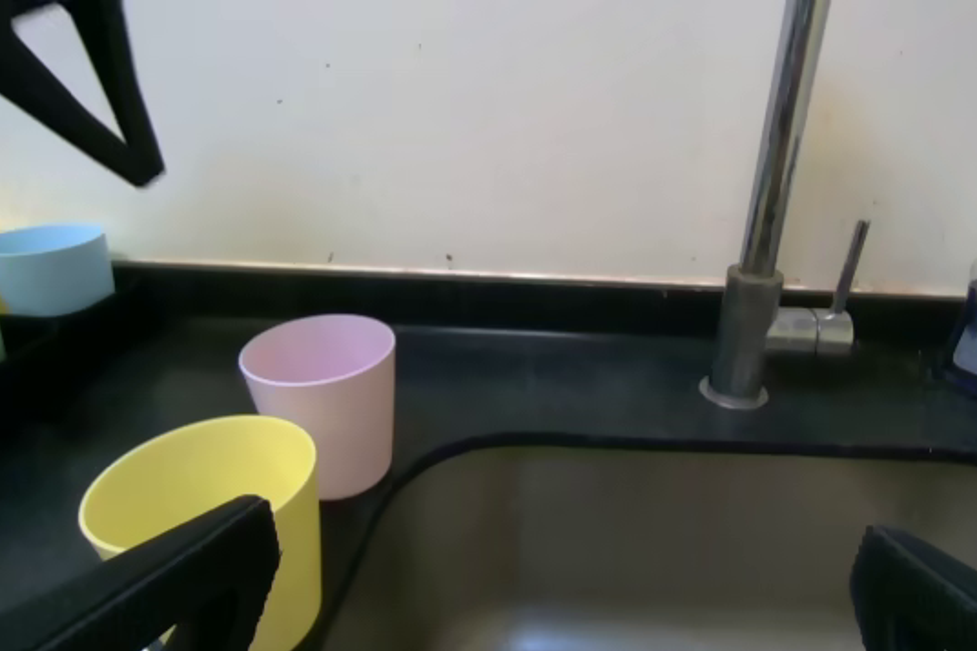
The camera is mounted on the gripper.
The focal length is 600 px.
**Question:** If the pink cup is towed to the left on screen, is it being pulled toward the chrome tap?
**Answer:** no

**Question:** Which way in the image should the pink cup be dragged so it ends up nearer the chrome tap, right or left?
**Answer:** right

